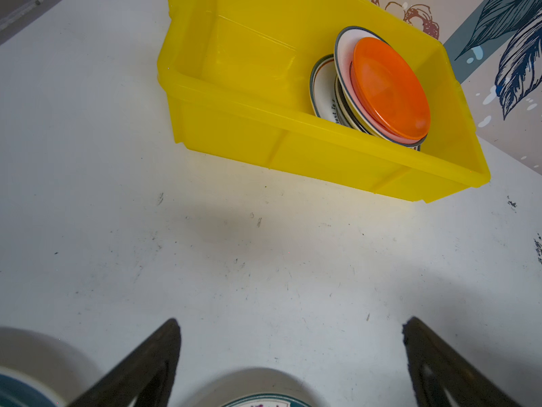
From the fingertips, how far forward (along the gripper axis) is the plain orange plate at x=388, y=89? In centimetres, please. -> 29.8 cm
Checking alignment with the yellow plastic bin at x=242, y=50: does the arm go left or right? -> left
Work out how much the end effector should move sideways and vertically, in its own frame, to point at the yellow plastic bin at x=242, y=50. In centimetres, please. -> 6.6 cm left, 11.9 cm up
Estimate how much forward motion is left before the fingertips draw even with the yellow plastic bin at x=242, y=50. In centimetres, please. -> 32.3 cm
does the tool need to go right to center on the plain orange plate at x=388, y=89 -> yep
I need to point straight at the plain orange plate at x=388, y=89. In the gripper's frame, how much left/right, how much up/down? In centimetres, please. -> 14.5 cm right, 7.1 cm up
